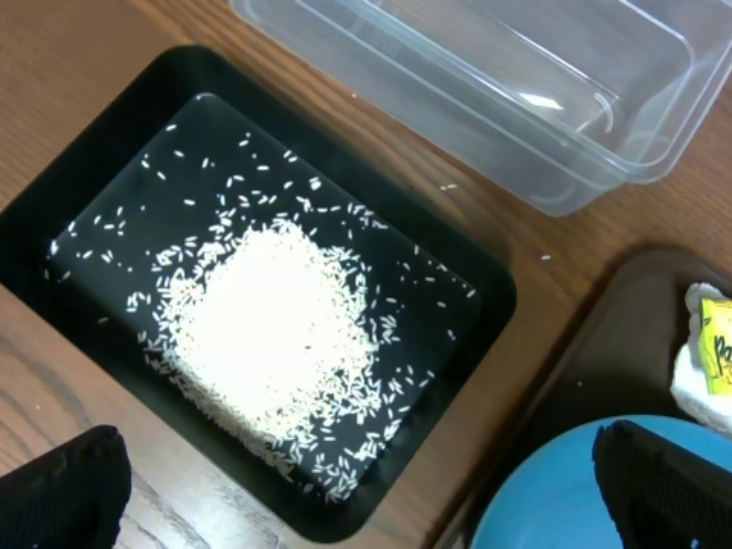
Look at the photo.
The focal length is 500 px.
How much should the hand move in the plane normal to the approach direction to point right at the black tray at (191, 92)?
left: 11.6 centimetres and up: 3.6 centimetres
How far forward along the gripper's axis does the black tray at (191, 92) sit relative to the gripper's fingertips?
~29.0 centimetres
